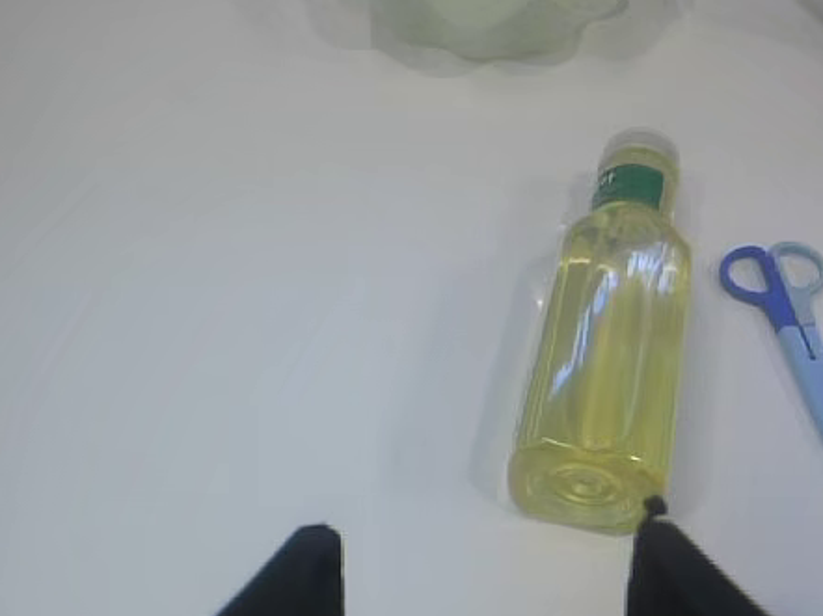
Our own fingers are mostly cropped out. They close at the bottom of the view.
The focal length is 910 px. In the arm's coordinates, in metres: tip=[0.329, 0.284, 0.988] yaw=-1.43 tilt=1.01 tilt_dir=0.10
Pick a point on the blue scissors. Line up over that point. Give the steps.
Blue scissors: pixel (784, 300)
Spot straight below the gripper: below the image
Error right in the image ≈ 0.163 m
Error up in the image ≈ 0.245 m
Image right, in the arm's axes = (cos(yaw), sin(yaw)) = (cos(-1.43), sin(-1.43)) = (0.140, -0.990)
Image up, in the arm's axes = (-sin(yaw), cos(yaw)) = (0.990, 0.140)
Move = error right × image right + error up × image up = 0.163 × (0.140, -0.990) + 0.245 × (0.990, 0.140) = (0.265, -0.127) m
Goal = tip + move = (0.329, 0.284) + (0.265, -0.127) = (0.594, 0.157) m
Length of the move = √(0.265² + (-0.127)²) = 0.294 m
Lined up before moving (within 0.02 m)? 0.294 ≥ 0.02, so no
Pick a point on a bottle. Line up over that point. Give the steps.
Bottle: pixel (589, 458)
Spot straight below the gripper: below the image
Error right in the image ≈ 0.051 m
Error up in the image ≈ 0.128 m
Image right, in the arm's axes = (cos(yaw), sin(yaw)) = (cos(-1.43), sin(-1.43)) = (0.140, -0.990)
Image up, in the arm's axes = (-sin(yaw), cos(yaw)) = (0.990, 0.140)
Move = error right × image right + error up × image up = 0.051 × (0.140, -0.990) + 0.128 × (0.990, 0.140) = (0.134, -0.033) m
Goal = tip + move = (0.329, 0.284) + (0.134, -0.033) = (0.463, 0.251) m
Length of the move = √(0.134² + (-0.033)²) = 0.138 m
Lined up before moving (within 0.02 m)? 0.138 ≥ 0.02, so no
